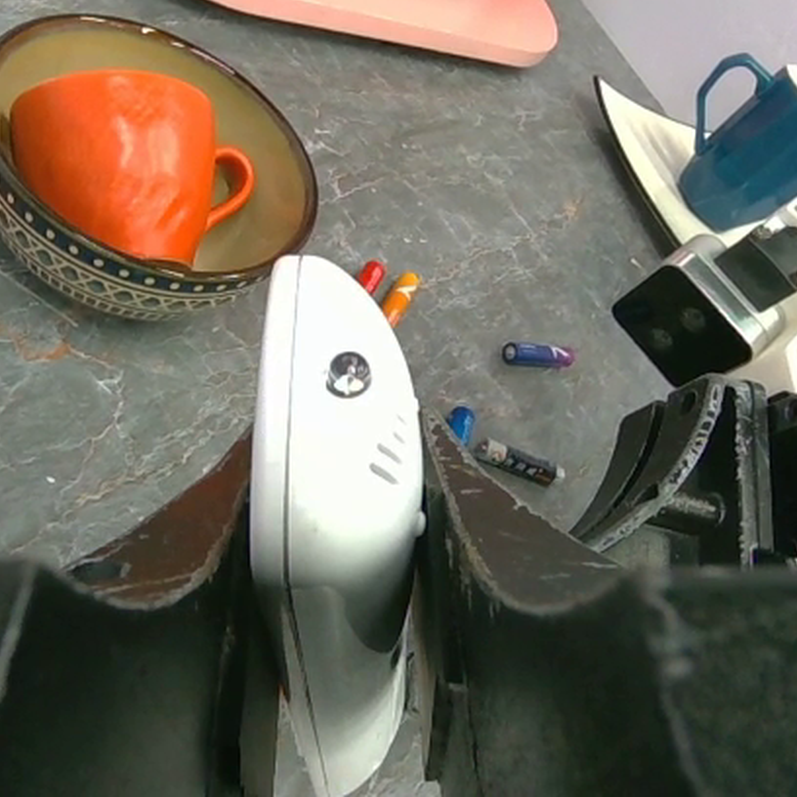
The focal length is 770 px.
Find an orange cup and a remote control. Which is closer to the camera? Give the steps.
Orange cup: at (127, 153), depth ≈ 22.8 cm
Remote control: at (335, 506), depth ≈ 8.1 cm
Compare the depths: 8.1 < 22.8
Closer: remote control
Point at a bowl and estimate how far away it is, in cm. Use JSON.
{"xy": [22, 202], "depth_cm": 20.6}
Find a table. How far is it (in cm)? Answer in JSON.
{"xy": [22, 389], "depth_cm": 23.7}
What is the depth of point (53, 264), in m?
0.219
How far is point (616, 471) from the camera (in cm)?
23.7
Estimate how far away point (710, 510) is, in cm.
20.1
